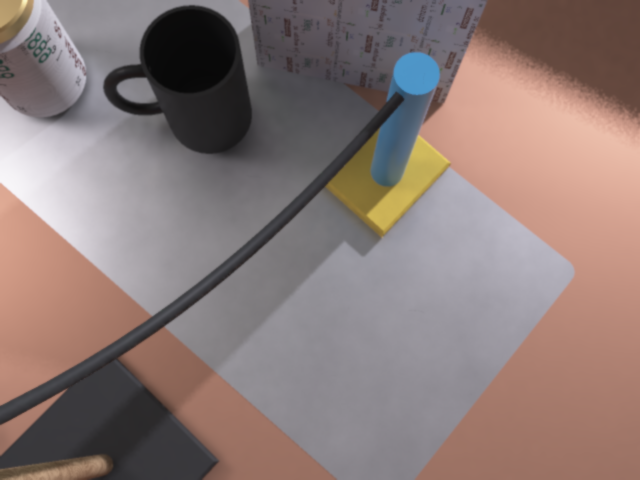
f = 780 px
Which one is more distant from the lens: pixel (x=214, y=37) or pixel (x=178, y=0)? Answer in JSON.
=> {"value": "pixel (x=178, y=0)"}
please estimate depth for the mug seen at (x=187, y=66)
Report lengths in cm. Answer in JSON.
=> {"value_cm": 63.0}
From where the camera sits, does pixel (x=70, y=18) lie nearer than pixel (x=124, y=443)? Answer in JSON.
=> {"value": false}
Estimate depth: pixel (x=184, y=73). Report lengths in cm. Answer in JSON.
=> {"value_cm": 63.7}
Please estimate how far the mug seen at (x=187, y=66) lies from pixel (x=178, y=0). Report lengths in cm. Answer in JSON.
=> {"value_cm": 8.5}
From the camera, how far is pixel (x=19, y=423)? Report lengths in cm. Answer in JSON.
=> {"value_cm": 59.6}
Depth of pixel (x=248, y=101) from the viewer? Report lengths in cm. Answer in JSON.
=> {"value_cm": 61.9}
